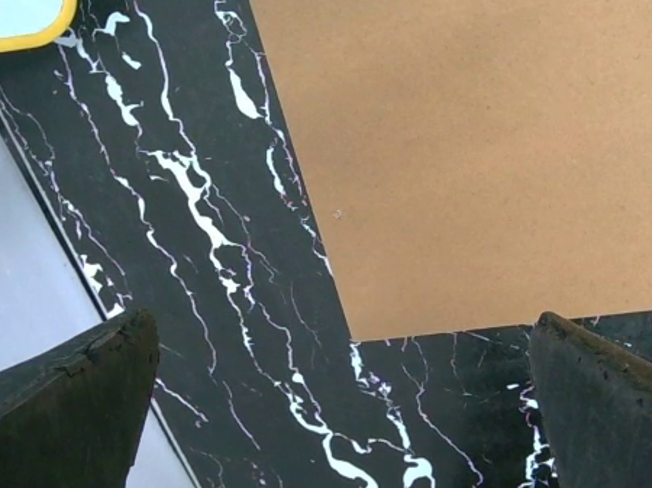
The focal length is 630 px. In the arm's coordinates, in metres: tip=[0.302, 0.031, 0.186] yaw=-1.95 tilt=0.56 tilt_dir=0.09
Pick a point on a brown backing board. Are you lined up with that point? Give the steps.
Brown backing board: at (629, 91)
Going straight down, the gripper lands at: (439, 155)
Gap right in the picture ≈ 0.079 m
Gap up in the picture ≈ 0.034 m
Picture right, in the arm's axes = (cos(yaw), sin(yaw)) = (cos(-1.95), sin(-1.95)) = (-0.370, -0.929)
Picture up, in the arm's axes = (-sin(yaw), cos(yaw)) = (0.929, -0.370)
Move = gap right * picture right + gap up * picture up = 0.079 * (-0.370, -0.929) + 0.034 * (0.929, -0.370) = (0.002, -0.086) m
Target = tip + move = (0.302, 0.031) + (0.002, -0.086) = (0.304, -0.055) m
Distance to move = sqrt(0.002^2 + (-0.086)^2) = 0.086 m
Lined up (within 0.02 m)? 0.086 >= 0.02, so no
